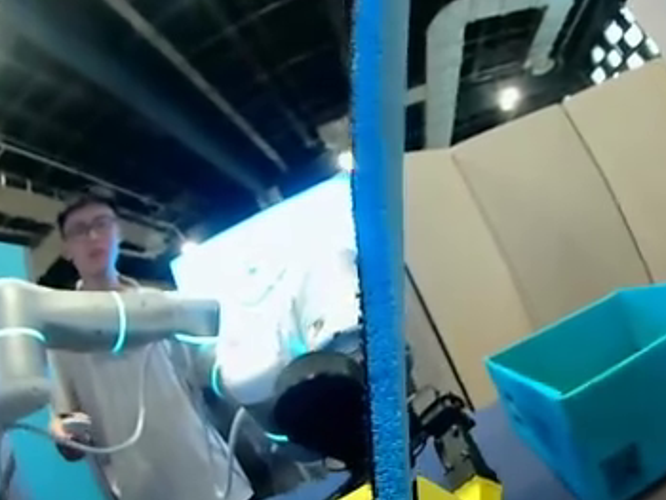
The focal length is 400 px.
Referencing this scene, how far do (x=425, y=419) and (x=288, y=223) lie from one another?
1.812 meters

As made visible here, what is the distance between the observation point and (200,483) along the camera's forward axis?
34.20 inches

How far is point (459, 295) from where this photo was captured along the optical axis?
1.986 meters

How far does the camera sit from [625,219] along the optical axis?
1941mm

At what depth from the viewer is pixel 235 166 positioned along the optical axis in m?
5.749

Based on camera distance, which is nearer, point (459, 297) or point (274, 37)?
point (459, 297)

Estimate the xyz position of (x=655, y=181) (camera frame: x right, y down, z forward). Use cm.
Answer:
(185.7, -52.6, 180.6)

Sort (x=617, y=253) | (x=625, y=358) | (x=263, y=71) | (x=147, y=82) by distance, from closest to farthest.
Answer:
(x=625, y=358) < (x=617, y=253) < (x=147, y=82) < (x=263, y=71)

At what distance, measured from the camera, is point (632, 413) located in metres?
0.265

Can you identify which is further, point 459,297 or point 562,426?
point 459,297

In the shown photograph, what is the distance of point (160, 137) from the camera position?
4921mm

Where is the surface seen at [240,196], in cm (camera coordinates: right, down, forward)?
(-139.8, -83.3, 595.0)

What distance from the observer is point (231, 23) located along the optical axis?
3894mm

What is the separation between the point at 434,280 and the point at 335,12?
3.767 meters

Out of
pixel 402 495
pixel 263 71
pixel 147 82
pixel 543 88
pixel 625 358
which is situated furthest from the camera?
pixel 543 88

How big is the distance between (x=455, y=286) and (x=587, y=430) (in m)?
1.778

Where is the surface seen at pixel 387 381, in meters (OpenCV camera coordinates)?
(0.008, 0.020, 0.059)

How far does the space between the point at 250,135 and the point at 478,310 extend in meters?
4.466

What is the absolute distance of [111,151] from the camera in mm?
4738

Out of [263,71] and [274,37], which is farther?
[263,71]

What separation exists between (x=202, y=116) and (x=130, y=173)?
135.4 cm

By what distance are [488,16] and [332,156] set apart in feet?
9.744

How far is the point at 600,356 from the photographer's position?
592 millimetres
